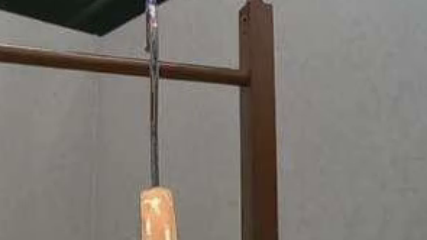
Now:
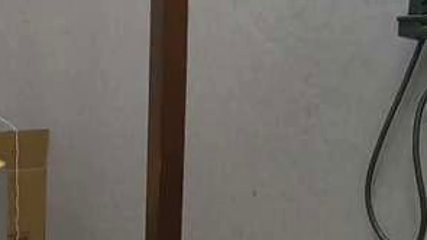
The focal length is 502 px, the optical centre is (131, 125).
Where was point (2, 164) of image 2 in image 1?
out of view
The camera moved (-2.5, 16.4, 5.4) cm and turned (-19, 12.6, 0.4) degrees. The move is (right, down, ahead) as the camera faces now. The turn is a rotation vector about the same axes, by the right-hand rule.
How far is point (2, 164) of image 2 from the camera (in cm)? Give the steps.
Same point in image 1: out of view, so can't triangulate
Depth ~ 140.2 cm
